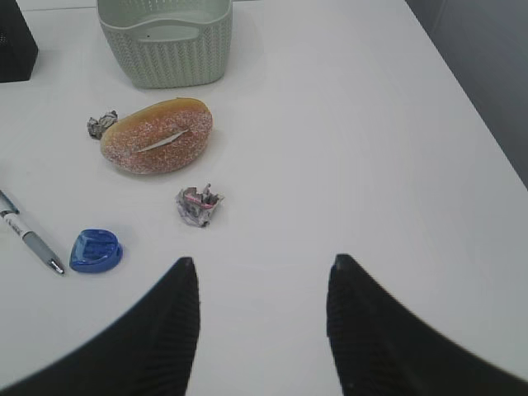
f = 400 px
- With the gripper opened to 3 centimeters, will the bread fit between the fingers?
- No.
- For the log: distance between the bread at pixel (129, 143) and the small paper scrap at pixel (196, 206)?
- 9.1 centimeters.
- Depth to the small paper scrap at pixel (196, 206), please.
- 36.9 centimeters.
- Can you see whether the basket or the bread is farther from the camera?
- The basket.
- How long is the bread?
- 11.0 centimeters.
